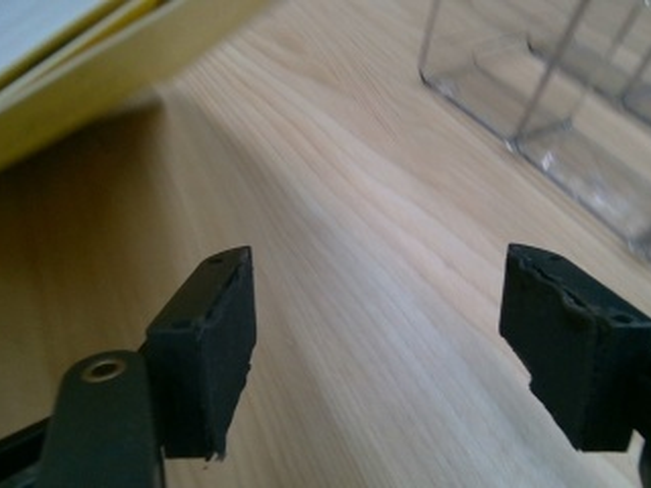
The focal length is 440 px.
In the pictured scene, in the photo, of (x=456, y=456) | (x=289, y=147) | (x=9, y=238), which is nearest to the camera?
(x=456, y=456)

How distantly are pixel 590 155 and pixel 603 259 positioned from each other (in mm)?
74

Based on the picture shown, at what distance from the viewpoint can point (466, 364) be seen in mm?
160

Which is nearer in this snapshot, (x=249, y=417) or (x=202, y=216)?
(x=249, y=417)

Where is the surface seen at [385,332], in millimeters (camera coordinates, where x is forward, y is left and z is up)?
(166, -23, -33)

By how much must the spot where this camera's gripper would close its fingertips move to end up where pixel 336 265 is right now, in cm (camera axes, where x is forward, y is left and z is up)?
(7.3, 0.9, -0.2)

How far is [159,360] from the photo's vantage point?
0.220 feet

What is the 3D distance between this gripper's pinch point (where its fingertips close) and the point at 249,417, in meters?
0.071

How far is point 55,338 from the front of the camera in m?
0.158

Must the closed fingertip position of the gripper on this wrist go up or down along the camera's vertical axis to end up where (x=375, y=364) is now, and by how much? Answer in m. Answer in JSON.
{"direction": "down", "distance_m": 0.037}

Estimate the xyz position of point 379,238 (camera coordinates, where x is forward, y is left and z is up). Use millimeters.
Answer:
(195, -24, 2)

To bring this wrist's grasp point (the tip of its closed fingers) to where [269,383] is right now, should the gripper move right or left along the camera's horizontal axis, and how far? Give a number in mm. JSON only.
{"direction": "left", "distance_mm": 32}

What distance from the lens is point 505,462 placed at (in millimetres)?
140

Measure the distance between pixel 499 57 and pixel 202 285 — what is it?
11.62 inches

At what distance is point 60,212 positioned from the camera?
0.194m

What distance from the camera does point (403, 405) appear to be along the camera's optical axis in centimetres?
15.0

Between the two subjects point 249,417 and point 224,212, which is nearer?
point 249,417

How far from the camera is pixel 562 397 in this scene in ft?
0.251

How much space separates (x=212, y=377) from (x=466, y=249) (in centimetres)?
14.9

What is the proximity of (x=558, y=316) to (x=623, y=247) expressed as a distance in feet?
0.515

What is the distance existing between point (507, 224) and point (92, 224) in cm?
18.5

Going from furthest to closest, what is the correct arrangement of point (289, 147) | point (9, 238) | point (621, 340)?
point (289, 147) → point (9, 238) → point (621, 340)

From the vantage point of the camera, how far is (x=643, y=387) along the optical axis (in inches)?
2.59

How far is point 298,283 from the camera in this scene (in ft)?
0.584

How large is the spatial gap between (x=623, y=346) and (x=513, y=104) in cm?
23.5

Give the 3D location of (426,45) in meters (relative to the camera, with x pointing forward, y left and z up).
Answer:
(0.301, -0.069, 0.137)
